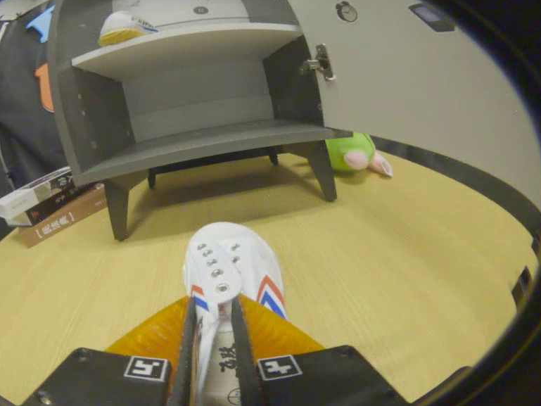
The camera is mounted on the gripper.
**Question:** At what distance from the camera does pixel 88,79 appear?
**Answer:** approx. 22.7 centimeters

**Question:** At what distance from the camera does the open shoe cabinet located at 188,93 appear?
**Answer:** approx. 45.7 centimeters

**Question:** At what distance from the camera does pixel 56,337 appear?
**Answer:** approx. 11.4 centimeters

**Question:** At what distance from the camera does pixel 262,197 appear?
**Answer:** approx. 45.5 centimeters

**Question:** At what distance from the camera does pixel 318,356 appear?
**Answer:** approx. 6.9 centimeters

**Question:** At what distance from the camera does pixel 157,331 appear?
**Answer:** approx. 8.8 centimeters

**Question:** whether pixel 84,226 is farther from the viewer than pixel 259,290
**Answer:** yes

